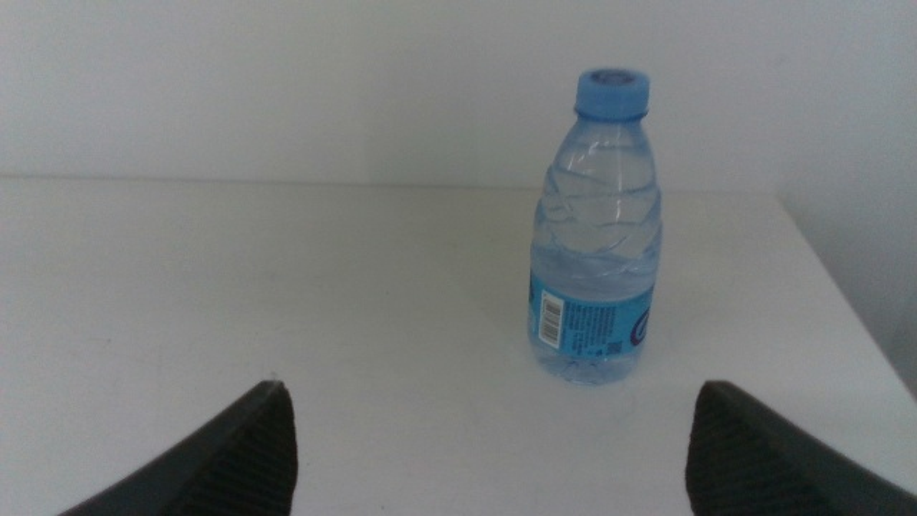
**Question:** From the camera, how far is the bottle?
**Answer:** 30.3 cm.

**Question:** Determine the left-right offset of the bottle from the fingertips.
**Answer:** Right: 5.7 cm.

